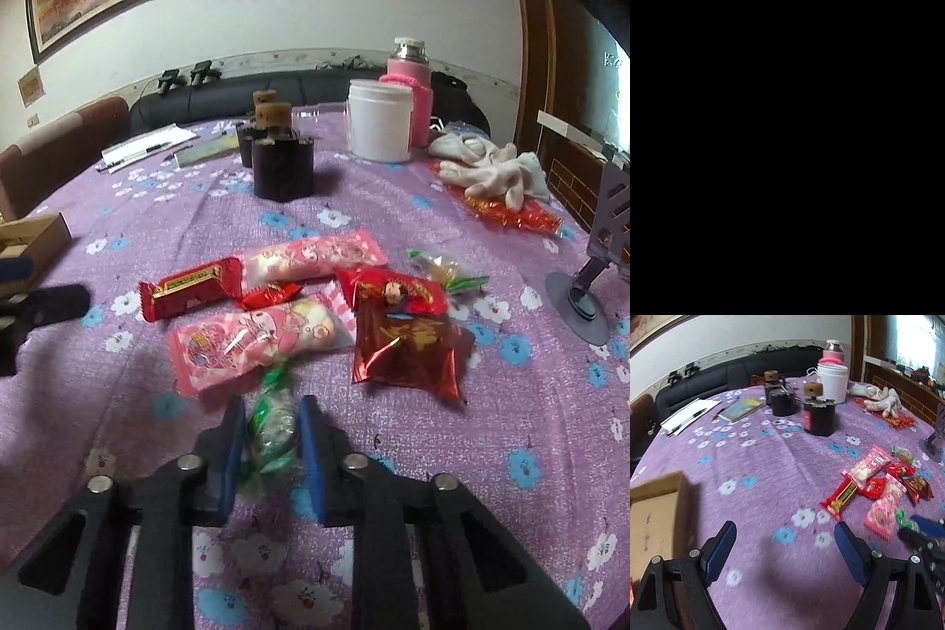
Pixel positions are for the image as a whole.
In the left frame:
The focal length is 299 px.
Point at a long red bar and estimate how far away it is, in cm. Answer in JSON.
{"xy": [190, 288], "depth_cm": 17.0}
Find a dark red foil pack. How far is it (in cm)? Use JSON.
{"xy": [409, 348], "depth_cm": 12.0}
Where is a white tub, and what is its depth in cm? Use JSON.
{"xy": [378, 121], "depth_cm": 27.7}
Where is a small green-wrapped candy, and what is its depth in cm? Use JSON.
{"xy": [276, 426], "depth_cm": 10.9}
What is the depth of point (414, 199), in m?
0.211
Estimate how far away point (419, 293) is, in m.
0.152
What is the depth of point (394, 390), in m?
0.132
